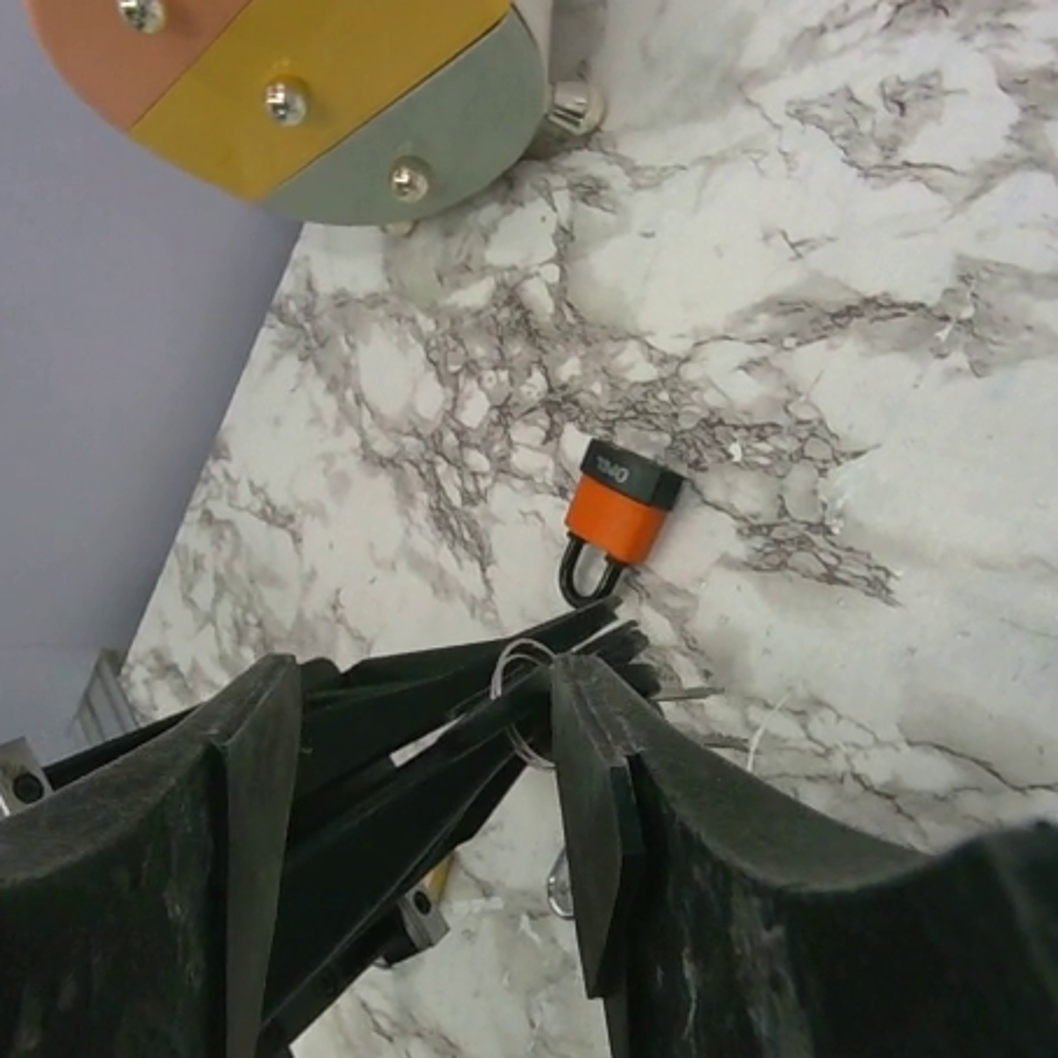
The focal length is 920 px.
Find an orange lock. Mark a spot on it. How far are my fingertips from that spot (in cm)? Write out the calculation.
Where the fingertips would meet: at (426, 669), depth ~ 14.9 cm
Orange lock: at (628, 492), depth ~ 38.0 cm
Forward = object depth - fingertip depth = 38.0 - 14.9 = 23.1 cm
Right of the fingertips ~ 7.3 cm
Down from the fingertips ~ -4.5 cm
Total distance = sqrt(forward**2 + right**2 + down**2) = sqrt(23.1**2 + 7.3**2 + (-4.5)**2) = 24.6 cm
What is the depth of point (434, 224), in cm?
56.9
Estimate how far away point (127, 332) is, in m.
0.711
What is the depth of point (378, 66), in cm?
41.9
